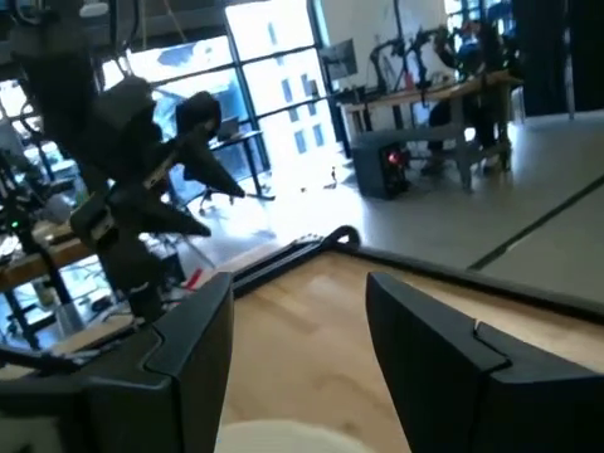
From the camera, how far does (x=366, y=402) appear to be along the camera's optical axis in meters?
0.439

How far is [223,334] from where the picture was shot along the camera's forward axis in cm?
8.8

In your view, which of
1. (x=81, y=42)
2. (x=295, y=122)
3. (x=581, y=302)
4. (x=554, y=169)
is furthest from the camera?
(x=295, y=122)

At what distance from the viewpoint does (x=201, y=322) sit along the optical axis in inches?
2.90

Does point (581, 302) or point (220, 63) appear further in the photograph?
point (220, 63)

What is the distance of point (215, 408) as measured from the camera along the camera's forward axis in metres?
0.083

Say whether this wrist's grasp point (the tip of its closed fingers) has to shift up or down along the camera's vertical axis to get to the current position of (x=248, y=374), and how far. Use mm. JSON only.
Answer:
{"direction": "down", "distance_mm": 173}

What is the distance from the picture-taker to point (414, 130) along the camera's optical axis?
11.476 ft

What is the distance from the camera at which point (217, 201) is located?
15.651ft

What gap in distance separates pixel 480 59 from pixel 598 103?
1.814 m

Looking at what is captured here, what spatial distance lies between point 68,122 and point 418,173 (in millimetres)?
3747

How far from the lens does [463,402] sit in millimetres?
67

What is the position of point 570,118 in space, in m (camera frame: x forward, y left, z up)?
(4.689, -2.938, 1.183)

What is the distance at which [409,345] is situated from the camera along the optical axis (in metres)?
0.084

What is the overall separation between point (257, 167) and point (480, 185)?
2.493 meters

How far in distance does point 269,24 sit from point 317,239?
4708mm

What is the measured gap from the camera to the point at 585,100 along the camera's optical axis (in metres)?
4.385

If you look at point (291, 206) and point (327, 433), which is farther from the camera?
point (291, 206)

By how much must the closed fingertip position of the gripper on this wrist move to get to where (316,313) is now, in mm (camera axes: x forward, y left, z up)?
(516, -19, -115)

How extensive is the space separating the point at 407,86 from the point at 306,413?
375.2 centimetres

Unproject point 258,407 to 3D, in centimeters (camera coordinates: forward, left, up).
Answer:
(46.7, 5.0, -20.7)

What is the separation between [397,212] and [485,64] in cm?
138.0

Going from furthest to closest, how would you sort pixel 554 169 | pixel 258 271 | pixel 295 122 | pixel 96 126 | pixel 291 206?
pixel 295 122 → pixel 291 206 → pixel 554 169 → pixel 258 271 → pixel 96 126

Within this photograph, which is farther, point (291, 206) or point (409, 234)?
point (291, 206)

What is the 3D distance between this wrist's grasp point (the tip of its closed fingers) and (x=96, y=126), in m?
0.331

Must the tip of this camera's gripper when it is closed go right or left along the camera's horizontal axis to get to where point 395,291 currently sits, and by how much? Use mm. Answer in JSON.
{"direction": "right", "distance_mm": 19}

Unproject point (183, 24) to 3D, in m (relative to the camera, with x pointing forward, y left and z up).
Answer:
(4.432, 1.327, 2.252)
